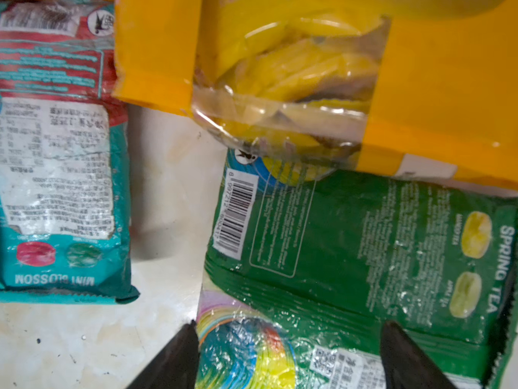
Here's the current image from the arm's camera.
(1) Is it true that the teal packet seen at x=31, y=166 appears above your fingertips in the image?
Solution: Yes.
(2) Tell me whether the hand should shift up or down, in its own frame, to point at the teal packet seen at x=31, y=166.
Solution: Up.
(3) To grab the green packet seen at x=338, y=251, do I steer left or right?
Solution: Right.
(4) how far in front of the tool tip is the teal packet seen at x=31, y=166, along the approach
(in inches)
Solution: About 1.7 in.
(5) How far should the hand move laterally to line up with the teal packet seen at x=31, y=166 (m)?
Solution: Left 0.110 m.
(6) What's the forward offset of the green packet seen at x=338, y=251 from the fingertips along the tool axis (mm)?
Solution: About 23 mm.
